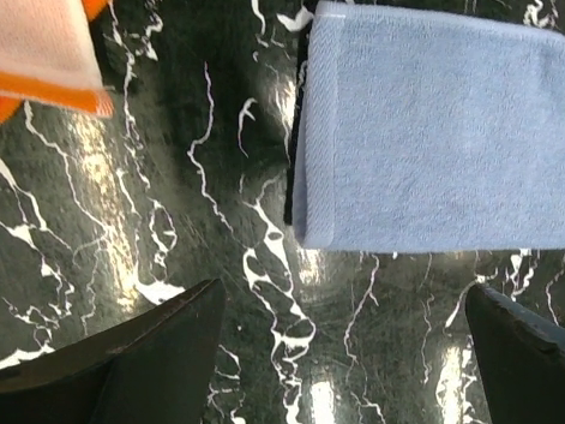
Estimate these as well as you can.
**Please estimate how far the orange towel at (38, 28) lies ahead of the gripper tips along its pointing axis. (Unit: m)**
Approximately 0.090 m

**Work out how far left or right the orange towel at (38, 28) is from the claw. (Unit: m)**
0.117 m left

